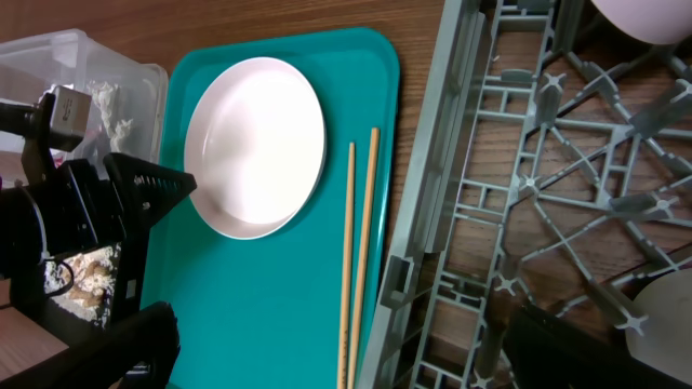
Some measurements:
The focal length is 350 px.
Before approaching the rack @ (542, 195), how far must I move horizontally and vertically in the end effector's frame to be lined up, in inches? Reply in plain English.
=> In the gripper's own frame, pointing the fingers straight at the rack @ (542, 195) calls for a shift of 5.4 in right and 1.2 in down.
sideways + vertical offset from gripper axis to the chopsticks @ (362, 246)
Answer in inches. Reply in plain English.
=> The in-plane displacement from the gripper axis to the chopsticks @ (362, 246) amounts to 0.6 in right and 3.8 in down.
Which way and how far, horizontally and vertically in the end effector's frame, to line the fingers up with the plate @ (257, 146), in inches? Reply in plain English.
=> To line the gripper up with the plate @ (257, 146) in its own frame, it should move 3.6 in left and 1.5 in down.
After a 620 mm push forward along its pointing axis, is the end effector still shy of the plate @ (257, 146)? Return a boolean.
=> False
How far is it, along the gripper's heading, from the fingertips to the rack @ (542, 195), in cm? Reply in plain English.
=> Depth-wise, along the approach, the rack @ (542, 195) lies in front of the fingers by 14.9 cm.
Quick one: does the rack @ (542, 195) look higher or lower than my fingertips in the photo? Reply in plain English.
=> The rack @ (542, 195) is higher in the photo.
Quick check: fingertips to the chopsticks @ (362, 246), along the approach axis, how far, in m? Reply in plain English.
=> In the pointing direction, the distance still to close between the jaws and the chopsticks @ (362, 246) is 0.185 m.
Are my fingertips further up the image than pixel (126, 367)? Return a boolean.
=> True.
